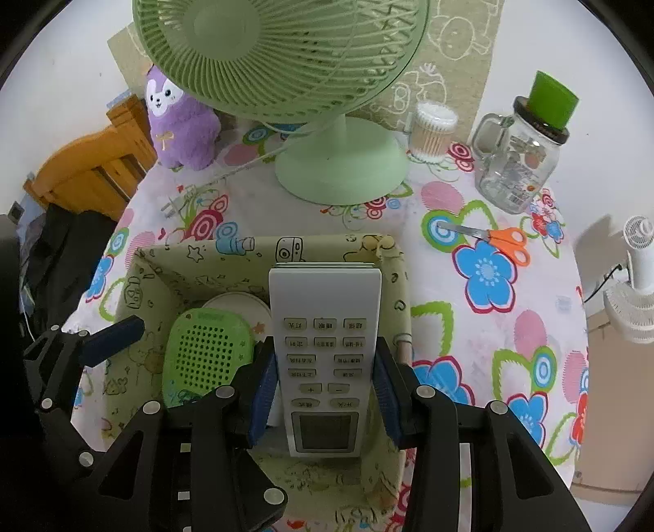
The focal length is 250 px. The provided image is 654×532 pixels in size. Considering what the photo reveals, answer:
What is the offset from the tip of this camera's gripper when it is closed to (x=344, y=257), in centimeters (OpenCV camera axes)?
(1.0, -4.9, 1.5)

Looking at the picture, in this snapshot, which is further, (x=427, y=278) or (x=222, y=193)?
(x=222, y=193)

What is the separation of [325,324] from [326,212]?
193 mm

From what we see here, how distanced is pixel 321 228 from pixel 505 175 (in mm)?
230

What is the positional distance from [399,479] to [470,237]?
0.25m

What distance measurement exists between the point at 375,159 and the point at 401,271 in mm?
205

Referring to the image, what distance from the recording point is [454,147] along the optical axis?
0.32 metres

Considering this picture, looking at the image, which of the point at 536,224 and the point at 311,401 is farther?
the point at 536,224

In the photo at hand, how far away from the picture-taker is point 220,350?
0.16 m

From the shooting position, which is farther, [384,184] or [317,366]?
[384,184]

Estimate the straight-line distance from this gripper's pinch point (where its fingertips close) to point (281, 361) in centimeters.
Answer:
3.0

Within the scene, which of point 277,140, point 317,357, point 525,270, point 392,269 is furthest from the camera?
point 277,140

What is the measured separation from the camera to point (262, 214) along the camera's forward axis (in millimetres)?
281

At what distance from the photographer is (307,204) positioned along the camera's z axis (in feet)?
0.92

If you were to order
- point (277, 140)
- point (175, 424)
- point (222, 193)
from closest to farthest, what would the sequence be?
point (175, 424), point (222, 193), point (277, 140)

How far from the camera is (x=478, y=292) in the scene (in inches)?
8.74

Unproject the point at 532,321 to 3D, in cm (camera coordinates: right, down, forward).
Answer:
(22.5, 4.5, 20.2)

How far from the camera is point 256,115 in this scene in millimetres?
170

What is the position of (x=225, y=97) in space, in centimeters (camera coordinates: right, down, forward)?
(-7.4, -13.6, 14.1)

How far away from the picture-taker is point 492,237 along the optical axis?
0.807 feet

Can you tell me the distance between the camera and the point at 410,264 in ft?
0.79

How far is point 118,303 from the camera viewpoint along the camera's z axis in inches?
5.50

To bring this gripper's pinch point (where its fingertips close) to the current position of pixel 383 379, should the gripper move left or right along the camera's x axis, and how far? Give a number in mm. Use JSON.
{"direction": "right", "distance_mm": 21}

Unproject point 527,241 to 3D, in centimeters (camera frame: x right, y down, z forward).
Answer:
(25.8, -5.0, 24.1)

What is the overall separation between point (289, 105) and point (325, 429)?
8.10 inches

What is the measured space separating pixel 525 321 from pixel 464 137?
294 millimetres

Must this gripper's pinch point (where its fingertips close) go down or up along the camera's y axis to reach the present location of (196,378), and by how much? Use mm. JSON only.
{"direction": "down", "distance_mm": 34}
